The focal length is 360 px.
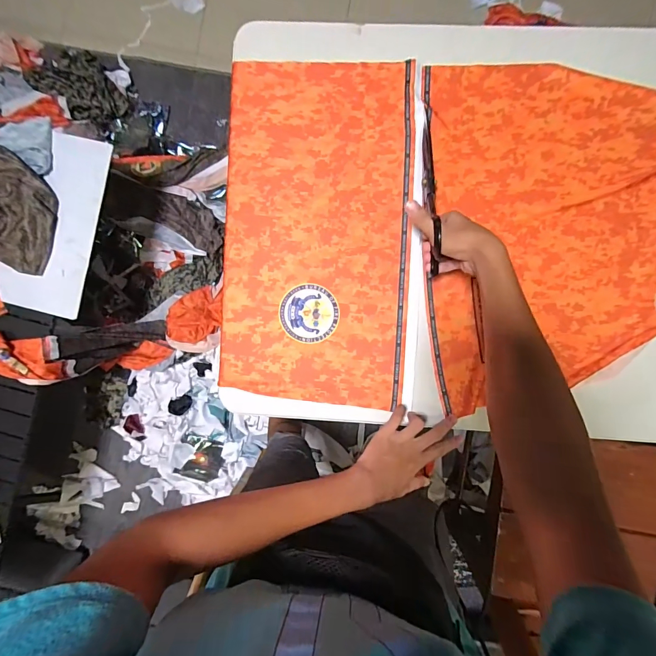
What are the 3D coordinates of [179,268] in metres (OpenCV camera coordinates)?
(-0.516, -0.207, 1.238)

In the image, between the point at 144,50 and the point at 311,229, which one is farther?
the point at 144,50

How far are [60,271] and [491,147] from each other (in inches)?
37.36

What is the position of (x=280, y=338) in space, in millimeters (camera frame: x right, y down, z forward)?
(-72, 17, 545)

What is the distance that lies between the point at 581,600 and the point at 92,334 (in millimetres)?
1124

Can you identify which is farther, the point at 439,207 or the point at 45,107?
the point at 45,107

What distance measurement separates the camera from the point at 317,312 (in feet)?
1.779

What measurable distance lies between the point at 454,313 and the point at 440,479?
0.937m

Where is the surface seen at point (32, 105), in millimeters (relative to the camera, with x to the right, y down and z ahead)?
(-939, -707, 1136)

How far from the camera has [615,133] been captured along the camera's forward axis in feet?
1.687

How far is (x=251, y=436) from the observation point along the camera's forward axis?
1.218 meters

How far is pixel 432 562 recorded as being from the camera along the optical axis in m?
1.178

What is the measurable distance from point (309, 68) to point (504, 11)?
110.0 cm

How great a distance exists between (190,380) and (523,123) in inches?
46.20

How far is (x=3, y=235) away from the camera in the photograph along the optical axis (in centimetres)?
83.9

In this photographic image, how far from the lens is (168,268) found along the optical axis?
1.233 metres

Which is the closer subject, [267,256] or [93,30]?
[267,256]

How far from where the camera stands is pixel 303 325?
0.543 meters

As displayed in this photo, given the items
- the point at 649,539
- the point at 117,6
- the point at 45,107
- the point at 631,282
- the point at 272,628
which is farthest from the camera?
the point at 117,6

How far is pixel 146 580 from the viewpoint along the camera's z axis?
0.948 feet

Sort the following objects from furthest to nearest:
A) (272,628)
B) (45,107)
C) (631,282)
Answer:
(45,107), (631,282), (272,628)

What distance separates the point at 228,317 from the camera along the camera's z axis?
0.547 metres

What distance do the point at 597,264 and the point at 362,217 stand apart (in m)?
0.354
